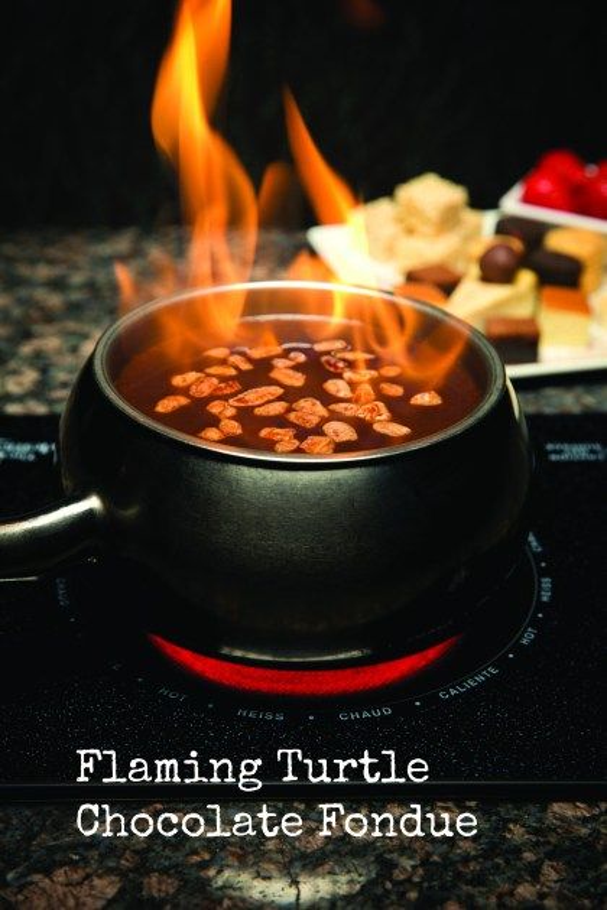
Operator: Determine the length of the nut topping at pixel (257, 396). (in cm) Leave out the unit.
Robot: 2.4
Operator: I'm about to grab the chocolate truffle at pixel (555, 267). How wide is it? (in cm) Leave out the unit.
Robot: 2.2
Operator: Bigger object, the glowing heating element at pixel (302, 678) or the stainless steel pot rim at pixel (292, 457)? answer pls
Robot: stainless steel pot rim
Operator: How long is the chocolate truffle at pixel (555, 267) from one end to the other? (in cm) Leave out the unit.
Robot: 3.8
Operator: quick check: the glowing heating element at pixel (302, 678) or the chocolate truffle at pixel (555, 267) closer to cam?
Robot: glowing heating element
